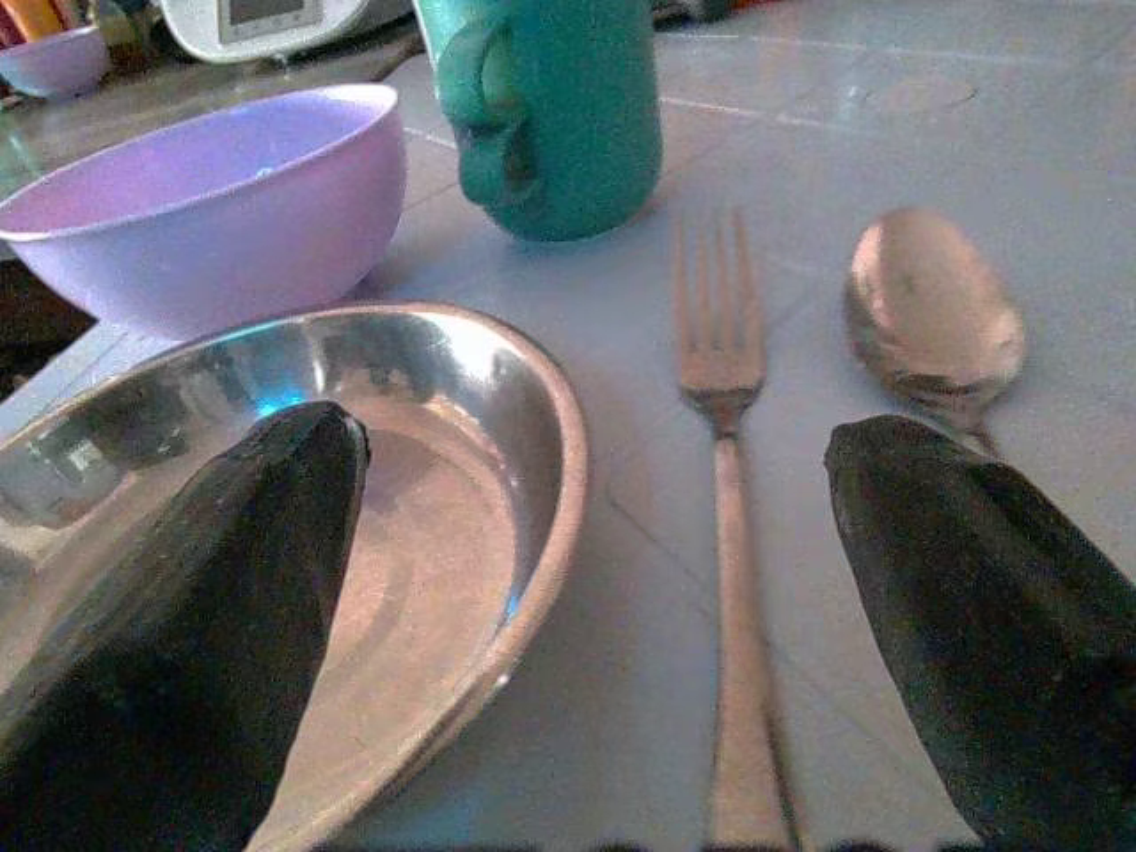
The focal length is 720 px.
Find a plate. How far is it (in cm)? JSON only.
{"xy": [428, 478], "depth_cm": 17.4}
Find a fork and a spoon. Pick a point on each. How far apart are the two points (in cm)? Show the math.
Fork: pixel (719, 384), depth: about 18.2 cm
Spoon: pixel (934, 311), depth: about 16.8 cm
Difference across the image: about 5.1 cm
Depth difference = 18.2 - 16.8 = 1.4 cm
Total distance = sqrt(difference across the image^2 + depth difference^2) = sqrt(5.1^2 + 1.4^2) = 5.3 cm
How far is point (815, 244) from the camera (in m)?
0.235
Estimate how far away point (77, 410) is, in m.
0.183
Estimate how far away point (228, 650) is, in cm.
6.2
